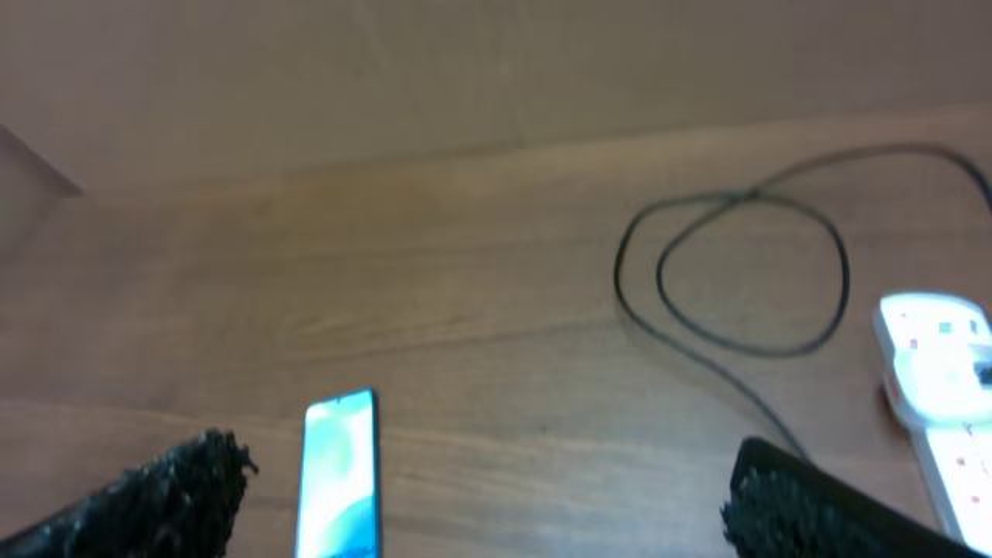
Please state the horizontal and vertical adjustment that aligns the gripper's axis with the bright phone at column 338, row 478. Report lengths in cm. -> You'd move 13.8 cm left and 27.7 cm down.
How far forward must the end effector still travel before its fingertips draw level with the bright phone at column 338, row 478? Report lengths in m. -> Something like 0.258 m.
